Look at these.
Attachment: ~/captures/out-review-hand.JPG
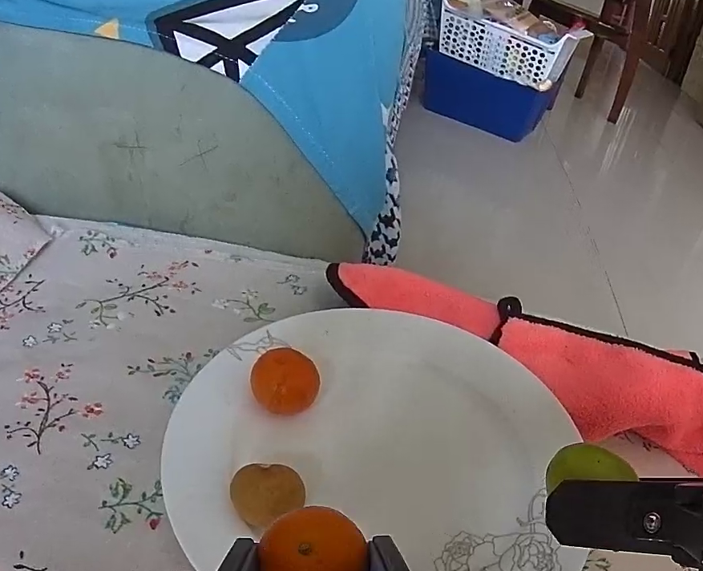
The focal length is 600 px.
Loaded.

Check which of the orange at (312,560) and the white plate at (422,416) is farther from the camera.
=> the white plate
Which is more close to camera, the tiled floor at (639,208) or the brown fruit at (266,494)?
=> the brown fruit
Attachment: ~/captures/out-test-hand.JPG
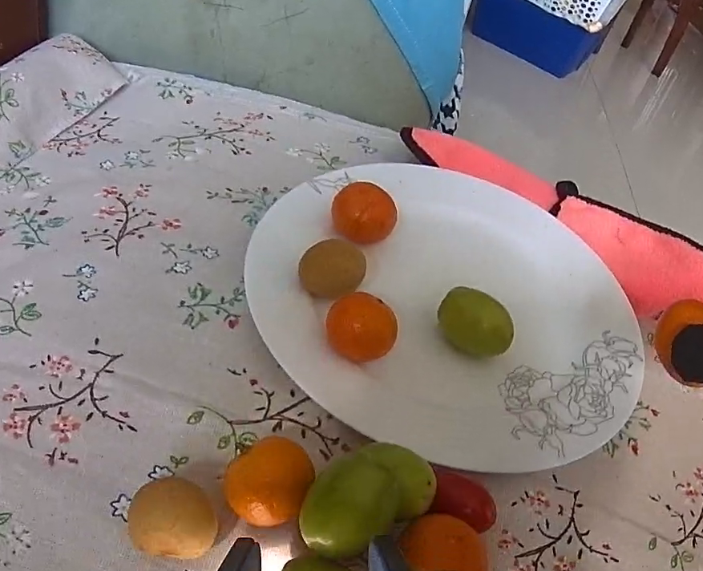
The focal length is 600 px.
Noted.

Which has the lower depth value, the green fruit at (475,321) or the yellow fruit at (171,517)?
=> the yellow fruit
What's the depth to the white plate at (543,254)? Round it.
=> 0.34 m
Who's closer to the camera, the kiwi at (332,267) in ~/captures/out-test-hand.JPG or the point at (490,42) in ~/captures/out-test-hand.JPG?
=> the kiwi at (332,267) in ~/captures/out-test-hand.JPG
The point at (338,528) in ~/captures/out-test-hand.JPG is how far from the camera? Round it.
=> 0.17 m
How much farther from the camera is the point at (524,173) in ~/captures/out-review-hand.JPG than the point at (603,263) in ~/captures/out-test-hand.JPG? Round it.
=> 1.23 m
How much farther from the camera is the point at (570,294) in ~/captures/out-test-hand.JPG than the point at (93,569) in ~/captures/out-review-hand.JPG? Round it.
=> 0.11 m
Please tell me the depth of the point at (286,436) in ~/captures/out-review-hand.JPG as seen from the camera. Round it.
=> 0.28 m
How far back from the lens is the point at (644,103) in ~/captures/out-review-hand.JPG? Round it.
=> 2.95 m
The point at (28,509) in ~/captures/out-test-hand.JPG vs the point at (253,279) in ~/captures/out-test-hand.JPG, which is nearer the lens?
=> the point at (28,509) in ~/captures/out-test-hand.JPG
